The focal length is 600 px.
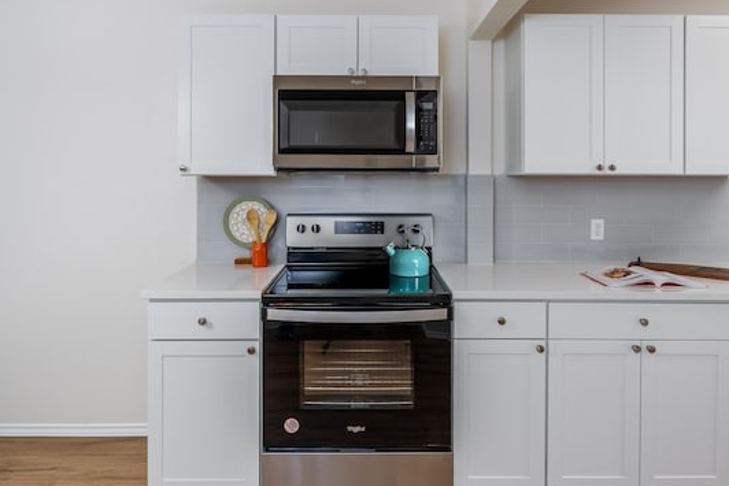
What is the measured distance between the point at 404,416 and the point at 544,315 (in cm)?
63

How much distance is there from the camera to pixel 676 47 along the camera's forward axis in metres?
2.59

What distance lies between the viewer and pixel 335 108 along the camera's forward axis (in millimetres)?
2485

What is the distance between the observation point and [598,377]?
7.27ft

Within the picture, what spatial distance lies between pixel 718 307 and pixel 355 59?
1711mm

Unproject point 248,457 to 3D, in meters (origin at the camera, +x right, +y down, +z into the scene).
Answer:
(-0.42, 0.79, 2.16)

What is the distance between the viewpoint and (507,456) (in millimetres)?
2212

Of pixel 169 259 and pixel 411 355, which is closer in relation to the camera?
pixel 411 355

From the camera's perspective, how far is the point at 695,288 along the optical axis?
87.9 inches

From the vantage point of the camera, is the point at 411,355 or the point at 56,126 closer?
the point at 411,355

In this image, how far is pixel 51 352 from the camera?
2921mm

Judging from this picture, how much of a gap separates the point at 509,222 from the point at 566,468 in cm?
120

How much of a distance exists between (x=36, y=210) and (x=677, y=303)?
286cm

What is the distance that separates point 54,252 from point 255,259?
1038 millimetres

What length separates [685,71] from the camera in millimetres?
2596

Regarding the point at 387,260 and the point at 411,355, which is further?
the point at 387,260

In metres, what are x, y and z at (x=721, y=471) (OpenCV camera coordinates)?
(1.31, 0.84, 2.24)

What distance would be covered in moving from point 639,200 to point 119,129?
8.39 feet

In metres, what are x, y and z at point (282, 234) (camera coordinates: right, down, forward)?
(-0.40, -0.04, 2.93)

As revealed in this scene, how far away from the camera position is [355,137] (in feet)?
8.17

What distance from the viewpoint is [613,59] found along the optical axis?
8.48ft
